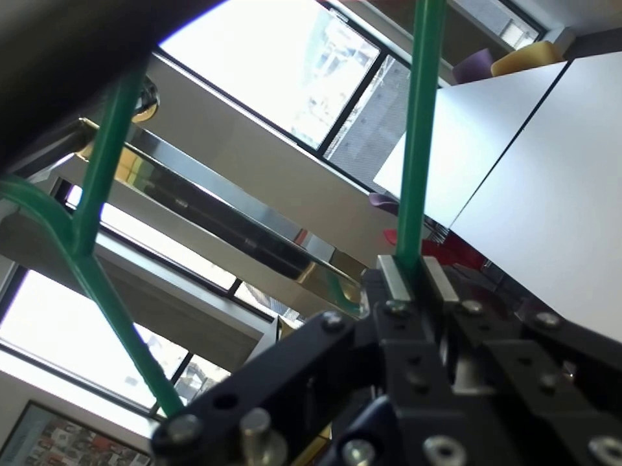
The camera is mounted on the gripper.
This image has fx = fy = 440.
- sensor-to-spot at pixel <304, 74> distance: 3.3 m
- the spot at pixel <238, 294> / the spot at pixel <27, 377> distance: 1.8 m
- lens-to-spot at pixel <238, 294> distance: 3.8 m
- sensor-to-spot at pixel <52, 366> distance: 3.7 m
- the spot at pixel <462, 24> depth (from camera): 3.4 m
